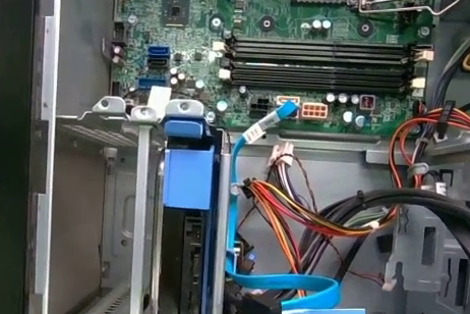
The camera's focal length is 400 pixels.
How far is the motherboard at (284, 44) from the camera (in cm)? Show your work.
Physical size: about 23.7 cm
Opposite edges: (113, 36), (432, 51)
Size in the image = sqrt((432 - 113)^2 + (51 - 36)^2) = 319 px
Depth = focal length * physical size / size in the image = 400 * 23.7 / 319 = 29.7 cm
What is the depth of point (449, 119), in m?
0.268
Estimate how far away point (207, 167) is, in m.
0.181
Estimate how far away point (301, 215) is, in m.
0.265
